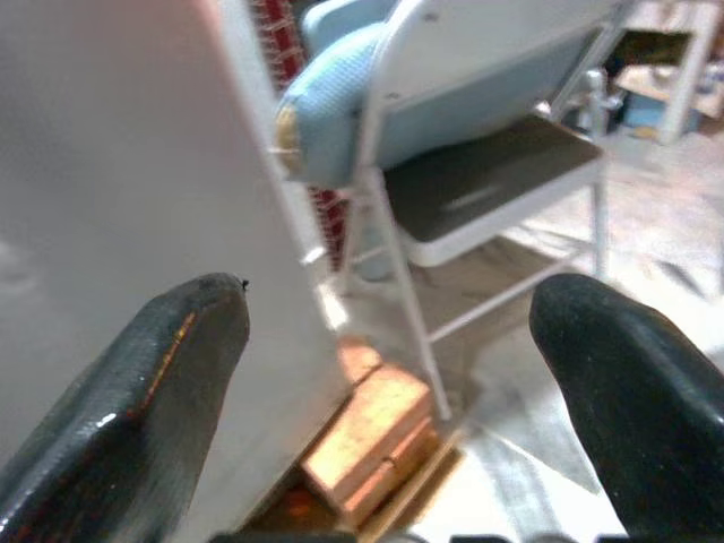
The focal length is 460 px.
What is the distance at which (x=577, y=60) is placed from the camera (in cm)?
71.6

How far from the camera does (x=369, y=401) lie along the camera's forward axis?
2.413ft

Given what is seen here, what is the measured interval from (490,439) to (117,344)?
2.846ft

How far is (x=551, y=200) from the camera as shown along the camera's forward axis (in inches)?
29.09

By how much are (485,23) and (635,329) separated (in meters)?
0.51

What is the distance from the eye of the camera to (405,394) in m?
0.73

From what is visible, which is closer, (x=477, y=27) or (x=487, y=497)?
(x=477, y=27)

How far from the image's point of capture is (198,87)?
37.9 cm

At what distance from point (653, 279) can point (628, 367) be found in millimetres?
1129

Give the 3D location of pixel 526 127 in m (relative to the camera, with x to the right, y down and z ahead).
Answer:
(0.292, -0.261, 0.813)

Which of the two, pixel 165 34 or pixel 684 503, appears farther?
pixel 165 34

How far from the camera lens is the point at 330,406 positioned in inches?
28.27

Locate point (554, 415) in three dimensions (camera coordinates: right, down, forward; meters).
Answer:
(0.354, 0.262, 0.843)

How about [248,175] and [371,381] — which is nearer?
[248,175]

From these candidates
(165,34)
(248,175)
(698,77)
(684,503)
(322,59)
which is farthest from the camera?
(698,77)

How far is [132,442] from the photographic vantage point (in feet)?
0.19

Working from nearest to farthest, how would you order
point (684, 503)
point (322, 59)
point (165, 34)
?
point (684, 503), point (165, 34), point (322, 59)

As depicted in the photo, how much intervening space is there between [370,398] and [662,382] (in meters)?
0.70

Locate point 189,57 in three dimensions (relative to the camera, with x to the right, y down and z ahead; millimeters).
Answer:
(-139, -174, 366)

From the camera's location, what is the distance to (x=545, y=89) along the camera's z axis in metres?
0.76

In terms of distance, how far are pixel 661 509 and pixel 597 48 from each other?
79.2cm

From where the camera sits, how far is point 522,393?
0.89 meters

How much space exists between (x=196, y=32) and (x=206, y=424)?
37.2 centimetres
